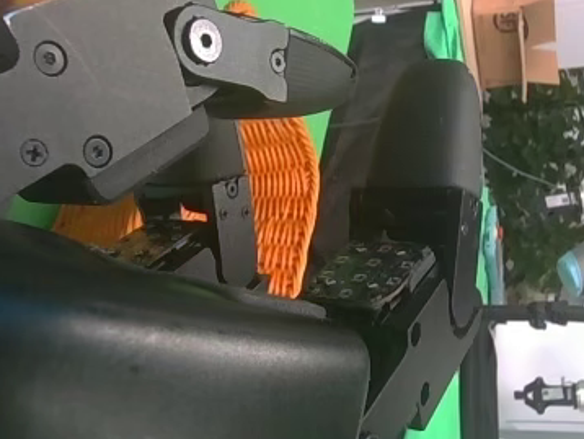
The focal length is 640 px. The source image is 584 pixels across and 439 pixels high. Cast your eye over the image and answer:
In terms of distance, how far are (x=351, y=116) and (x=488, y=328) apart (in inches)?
22.25

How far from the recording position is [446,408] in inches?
40.10

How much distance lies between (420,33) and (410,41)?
3.1 cm

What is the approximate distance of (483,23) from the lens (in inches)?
90.88

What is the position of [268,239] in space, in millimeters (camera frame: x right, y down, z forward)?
(-17, 15, 512)

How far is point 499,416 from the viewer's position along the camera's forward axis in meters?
1.525

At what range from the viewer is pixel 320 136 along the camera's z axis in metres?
0.806

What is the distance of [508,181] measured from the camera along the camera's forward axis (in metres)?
4.441

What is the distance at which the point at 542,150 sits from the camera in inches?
174.44

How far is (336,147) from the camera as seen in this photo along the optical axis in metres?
1.252

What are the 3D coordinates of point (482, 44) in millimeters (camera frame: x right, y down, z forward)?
(734, -677, 2367)

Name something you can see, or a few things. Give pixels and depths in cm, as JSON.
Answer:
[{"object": "basket", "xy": [276, 172], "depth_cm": 54.4}]

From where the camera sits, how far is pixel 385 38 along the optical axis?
1366 millimetres
